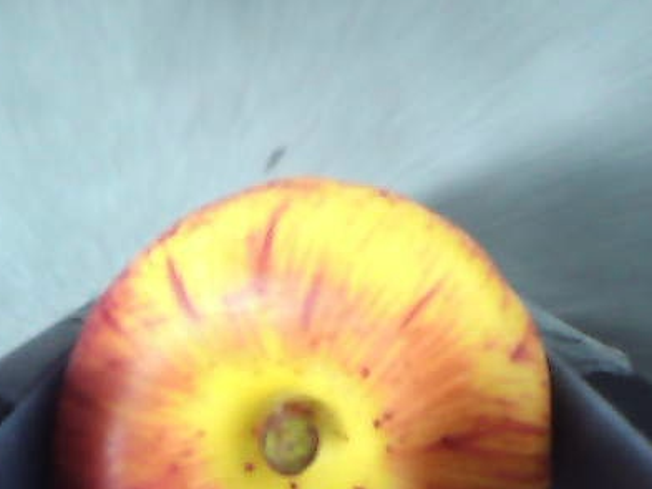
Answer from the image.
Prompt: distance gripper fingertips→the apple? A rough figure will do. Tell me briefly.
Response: Measured from the fingertips, the apple is 49 mm away.

